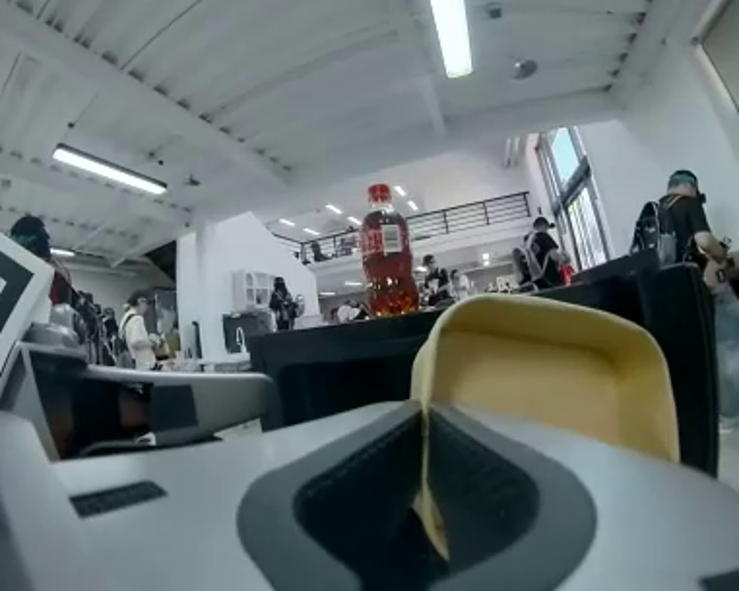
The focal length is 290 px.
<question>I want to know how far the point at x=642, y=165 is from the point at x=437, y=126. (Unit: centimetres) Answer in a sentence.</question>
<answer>The straight-line distance between the point at x=642, y=165 and the point at x=437, y=126 is 204.4 cm.</answer>
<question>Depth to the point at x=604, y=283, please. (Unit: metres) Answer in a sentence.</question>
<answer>In this image, the depth of the point at x=604, y=283 is roughly 0.180 m.</answer>
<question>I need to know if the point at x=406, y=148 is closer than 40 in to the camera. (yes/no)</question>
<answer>No</answer>
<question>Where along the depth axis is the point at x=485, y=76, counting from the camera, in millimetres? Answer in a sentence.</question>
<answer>Seen from the camera, the point at x=485, y=76 lies at a depth of 1913 mm.</answer>
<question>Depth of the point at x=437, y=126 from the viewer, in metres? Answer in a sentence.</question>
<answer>The distance between the lens and the point at x=437, y=126 is 2.422 m.</answer>
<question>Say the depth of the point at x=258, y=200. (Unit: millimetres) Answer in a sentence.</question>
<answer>The point at x=258, y=200 is at a depth of 3497 mm.</answer>
